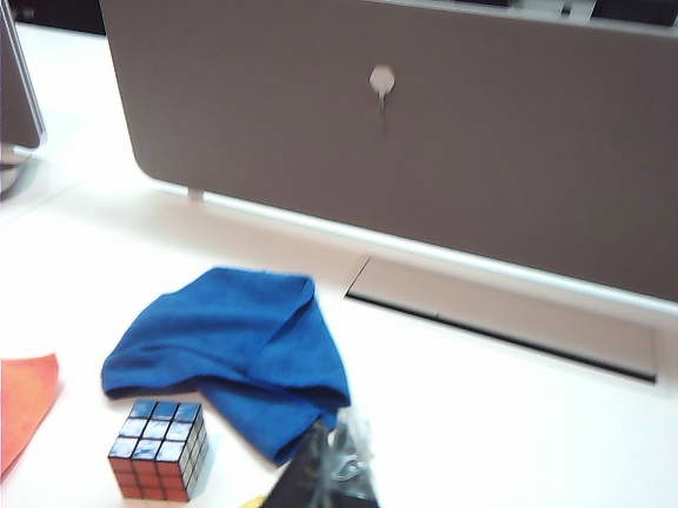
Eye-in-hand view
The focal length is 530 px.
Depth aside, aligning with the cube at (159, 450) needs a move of 17.4 centimeters left and 29.8 centimeters down.
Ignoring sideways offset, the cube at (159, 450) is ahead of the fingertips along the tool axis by 20.6 centimeters.
